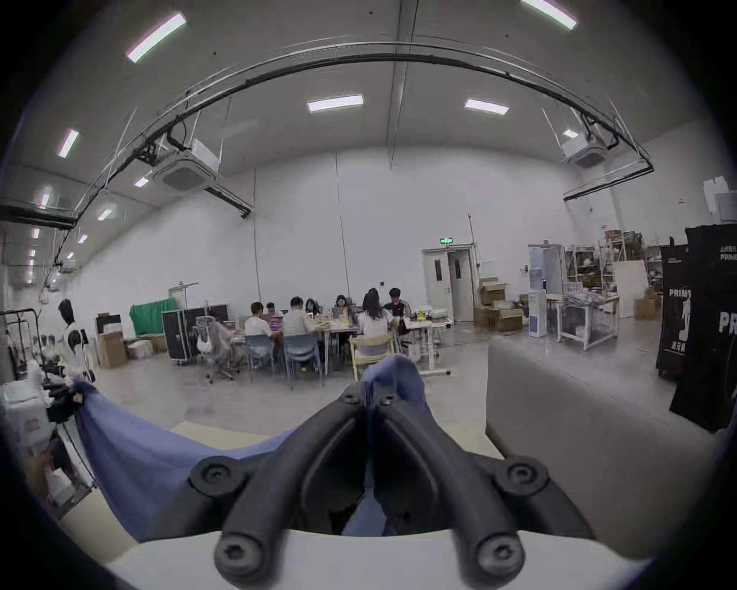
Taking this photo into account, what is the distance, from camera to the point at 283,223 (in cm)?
561.6

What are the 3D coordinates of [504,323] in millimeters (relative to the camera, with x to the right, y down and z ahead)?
(3042, 615, 4250)

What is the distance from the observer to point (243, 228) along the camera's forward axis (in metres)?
5.62

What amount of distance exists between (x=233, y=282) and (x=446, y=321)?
19.247ft

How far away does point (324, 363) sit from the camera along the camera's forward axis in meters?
3.28

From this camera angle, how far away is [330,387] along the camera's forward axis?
281.5 cm

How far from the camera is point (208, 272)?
18.649 ft

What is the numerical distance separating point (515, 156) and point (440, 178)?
3.35m

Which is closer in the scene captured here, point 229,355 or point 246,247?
point 229,355

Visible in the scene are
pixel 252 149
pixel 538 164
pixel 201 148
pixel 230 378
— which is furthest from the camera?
pixel 538 164

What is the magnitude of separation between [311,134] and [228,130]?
2166 mm

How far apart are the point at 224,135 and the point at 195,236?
11.780 ft

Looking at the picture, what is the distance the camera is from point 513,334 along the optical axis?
4008 millimetres

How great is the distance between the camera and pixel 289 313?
3063 mm

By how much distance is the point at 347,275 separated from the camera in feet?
18.60

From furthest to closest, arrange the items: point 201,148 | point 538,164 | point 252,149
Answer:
point 538,164 → point 252,149 → point 201,148

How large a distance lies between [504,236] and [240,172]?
8.46 meters

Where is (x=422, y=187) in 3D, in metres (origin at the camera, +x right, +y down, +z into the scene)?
(1.509, -3.047, 5.568)

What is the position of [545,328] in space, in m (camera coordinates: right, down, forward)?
(3.543, 0.667, 3.410)

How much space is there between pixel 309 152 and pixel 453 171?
168.59 inches

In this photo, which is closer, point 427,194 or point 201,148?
point 201,148

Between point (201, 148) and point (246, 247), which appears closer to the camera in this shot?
point (201, 148)

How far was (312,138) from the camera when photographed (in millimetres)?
4785
